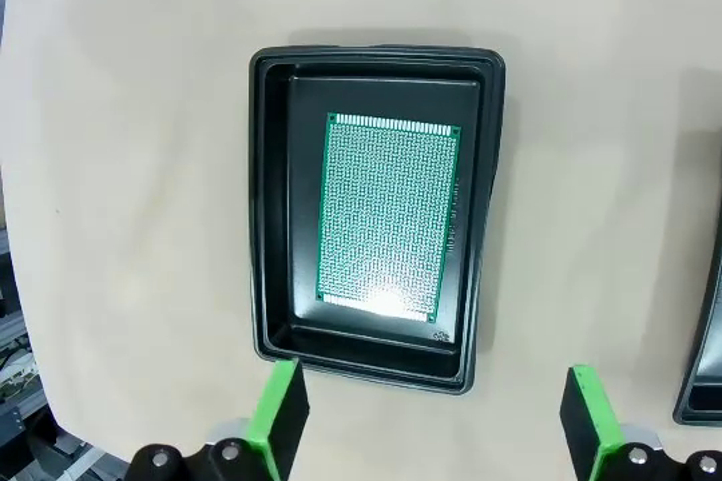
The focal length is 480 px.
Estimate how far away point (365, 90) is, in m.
0.27
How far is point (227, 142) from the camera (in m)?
0.29
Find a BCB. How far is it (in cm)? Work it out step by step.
Pixel: (389, 227)
Endpoints: (374, 312), (396, 120)
Size in pixels = √((396 − 374)² + (312 − 120)²) = 193 px
Physical size ≈ 12.0 cm
Distance = focal length × physical size / size in pixels = 480 × 12.0 / 193 = 29.8 cm
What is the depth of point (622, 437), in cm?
9.9
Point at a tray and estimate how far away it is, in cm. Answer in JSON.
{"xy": [265, 203], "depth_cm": 27.0}
